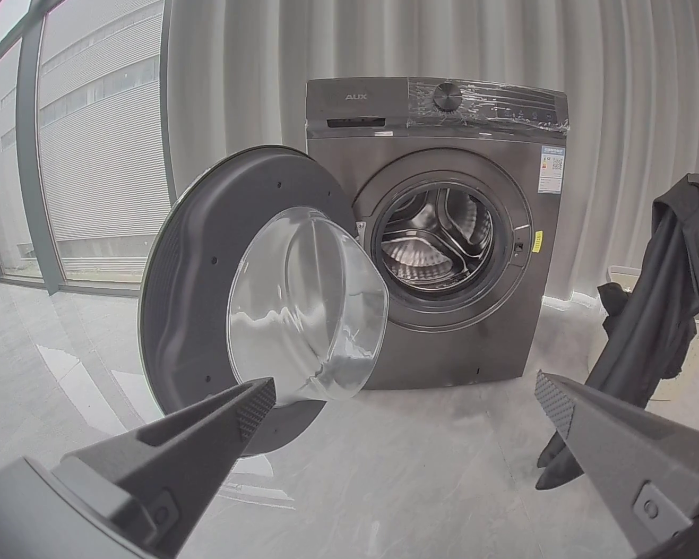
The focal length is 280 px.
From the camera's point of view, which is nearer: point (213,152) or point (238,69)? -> point (238,69)
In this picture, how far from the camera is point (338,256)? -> 44.9 centimetres
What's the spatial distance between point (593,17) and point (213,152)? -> 161.5 centimetres
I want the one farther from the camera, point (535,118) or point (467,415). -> point (467,415)
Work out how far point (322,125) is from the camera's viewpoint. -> 50.7 centimetres
